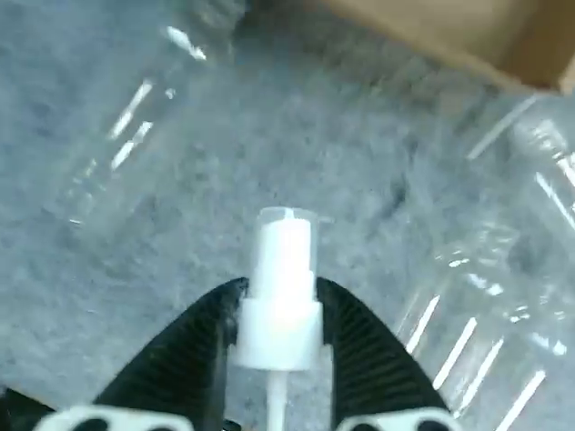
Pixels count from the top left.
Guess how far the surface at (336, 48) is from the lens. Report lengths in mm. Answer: Its depth is about 185 mm.
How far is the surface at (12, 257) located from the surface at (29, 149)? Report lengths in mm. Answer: Somewhere around 61 mm.
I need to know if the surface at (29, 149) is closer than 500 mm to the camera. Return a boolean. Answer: True
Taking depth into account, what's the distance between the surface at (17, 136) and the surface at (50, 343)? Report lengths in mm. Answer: About 115 mm apart.
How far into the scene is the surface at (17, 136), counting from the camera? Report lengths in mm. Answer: Approximately 203 mm.
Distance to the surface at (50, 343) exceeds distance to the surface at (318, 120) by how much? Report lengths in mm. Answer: by 42 mm
